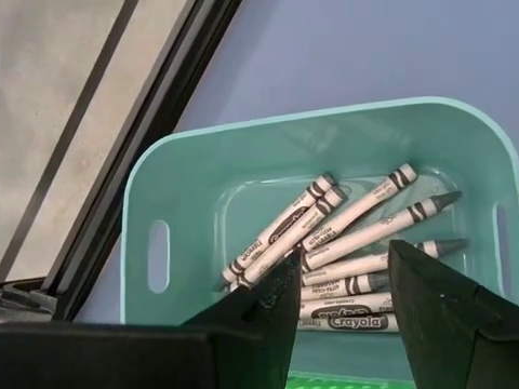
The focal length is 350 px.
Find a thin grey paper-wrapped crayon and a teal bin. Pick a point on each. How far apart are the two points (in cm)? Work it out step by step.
Thin grey paper-wrapped crayon: pixel (321, 184), depth ≈ 17.9 cm
Teal bin: pixel (218, 176), depth ≈ 18.4 cm
Gap across the image ≈ 5.4 cm
Depth gap = 18.4 - 17.9 = 0.5 cm
Straight-line distance = √(gap across the image² + depth gap²) = √(5.4² + 0.5²) = 5.4 cm
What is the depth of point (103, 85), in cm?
138.2
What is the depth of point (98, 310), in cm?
23.0
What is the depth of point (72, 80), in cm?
144.1
